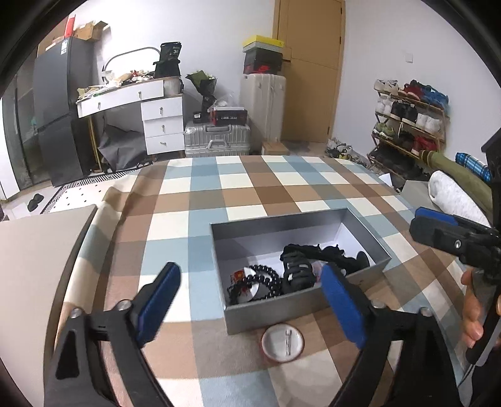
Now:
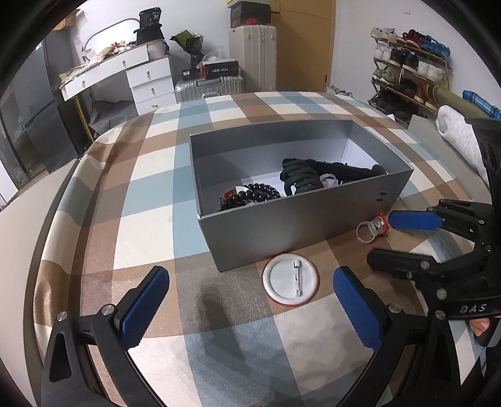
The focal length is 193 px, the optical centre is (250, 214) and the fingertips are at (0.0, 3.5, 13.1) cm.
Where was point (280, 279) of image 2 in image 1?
[275, 343]
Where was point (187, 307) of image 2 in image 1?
[201, 359]
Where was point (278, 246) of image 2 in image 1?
[275, 320]
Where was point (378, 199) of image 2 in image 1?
[358, 284]
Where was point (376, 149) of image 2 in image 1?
[363, 236]
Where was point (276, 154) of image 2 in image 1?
[279, 238]
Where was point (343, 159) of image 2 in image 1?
[335, 239]
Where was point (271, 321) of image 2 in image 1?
[265, 372]
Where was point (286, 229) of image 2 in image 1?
[283, 311]
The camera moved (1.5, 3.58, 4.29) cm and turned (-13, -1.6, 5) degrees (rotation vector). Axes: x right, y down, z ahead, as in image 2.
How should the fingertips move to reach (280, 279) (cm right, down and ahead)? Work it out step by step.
Match in image 1: (275, 343)
Lens distortion: too large to triangulate
Depth by eye ≈ 13.3 cm
Right of the camera ≈ 2.2 cm
Down from the camera ≈ 4.7 cm
From the fingertips = (right, down, depth) - fingertips = (2.2, 4.7, 13.3) - (0.0, 3.5, 13.1) = (2.2, 1.2, 0.2) cm
Between the fingers? maybe
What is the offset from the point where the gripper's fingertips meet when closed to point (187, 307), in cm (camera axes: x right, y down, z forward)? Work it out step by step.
Match in image 1: (201, 359)
Lens distortion: large, but it has little effect on this depth
Corrected for the turn = (201, 359) rotated by (13, 1.6, -5) degrees = (222, 302)
Shift in x = 222 - 187 = 35 px
Pixels from centre = 222 - 250 = -28 px
Depth = (focal length * move right - pixels from centre * move ahead) / shift = (193 * 1.5 - (-28) * 4.29) / 35 = (289.5 - (-120.12)) / 35 = 409.62 / 35 = 11.7 cm
Right of the camera ≈ -4.3 cm
Down from the camera ≈ 6.4 cm
From the fingertips = (right, down, depth) - fingertips = (-4.3, 6.4, 11.7) - (0.0, 3.5, 13.1) = (-4.3, 2.9, -1.4) cm
Between the fingers? no
